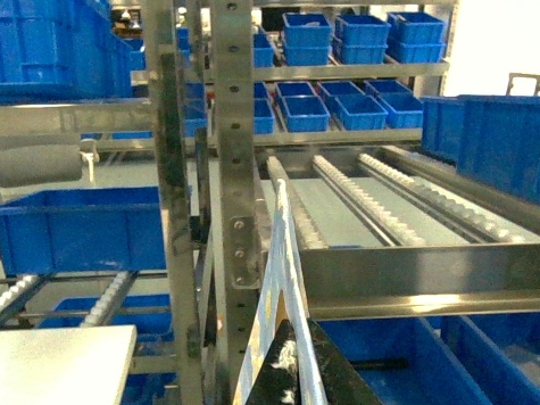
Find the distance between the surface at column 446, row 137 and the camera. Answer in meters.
1.245 meters
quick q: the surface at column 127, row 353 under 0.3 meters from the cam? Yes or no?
no
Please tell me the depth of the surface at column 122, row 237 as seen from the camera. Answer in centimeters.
107.9 centimeters
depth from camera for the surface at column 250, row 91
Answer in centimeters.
60.7 centimeters
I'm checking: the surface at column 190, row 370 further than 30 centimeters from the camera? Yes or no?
yes
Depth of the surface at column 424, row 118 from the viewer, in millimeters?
1361 millimeters
